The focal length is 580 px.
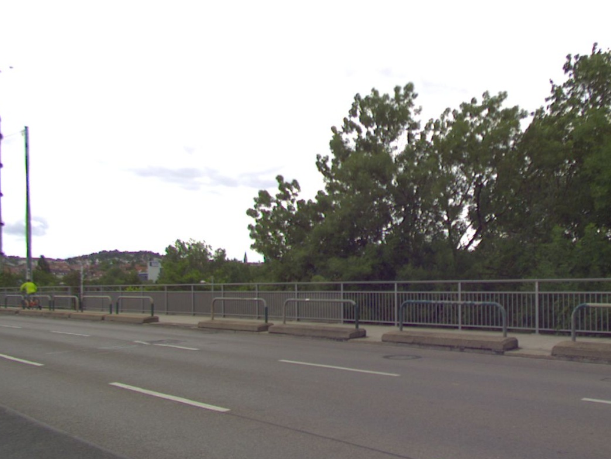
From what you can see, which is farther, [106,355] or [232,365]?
[106,355]

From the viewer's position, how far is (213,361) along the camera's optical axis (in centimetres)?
1152

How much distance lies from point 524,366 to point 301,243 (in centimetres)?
1415

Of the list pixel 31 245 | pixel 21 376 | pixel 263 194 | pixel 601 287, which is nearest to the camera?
pixel 21 376

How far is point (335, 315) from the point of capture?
61.9 ft

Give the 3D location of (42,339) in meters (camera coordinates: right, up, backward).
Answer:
(-7.31, -3.06, -17.52)

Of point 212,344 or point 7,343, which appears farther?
point 7,343

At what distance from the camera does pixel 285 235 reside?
23670mm

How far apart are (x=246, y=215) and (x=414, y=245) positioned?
710 cm

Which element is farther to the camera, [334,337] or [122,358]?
[334,337]

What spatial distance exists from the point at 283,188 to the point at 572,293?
42.4 ft

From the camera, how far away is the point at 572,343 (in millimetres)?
11492

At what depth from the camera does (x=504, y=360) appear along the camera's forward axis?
33.2ft

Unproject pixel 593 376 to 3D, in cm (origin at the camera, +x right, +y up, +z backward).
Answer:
(429, -212, -810)

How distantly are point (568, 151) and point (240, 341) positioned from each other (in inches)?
513

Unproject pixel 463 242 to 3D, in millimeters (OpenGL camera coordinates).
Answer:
(5583, -421, -20050)

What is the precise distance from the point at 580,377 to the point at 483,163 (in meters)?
12.3

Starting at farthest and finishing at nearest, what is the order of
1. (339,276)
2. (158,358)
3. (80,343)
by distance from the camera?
1. (339,276)
2. (80,343)
3. (158,358)

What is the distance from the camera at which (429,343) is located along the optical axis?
1224 centimetres

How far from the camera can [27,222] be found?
42.7 metres

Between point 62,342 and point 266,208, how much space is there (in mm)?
9129

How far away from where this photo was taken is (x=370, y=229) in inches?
778

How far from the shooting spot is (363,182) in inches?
726
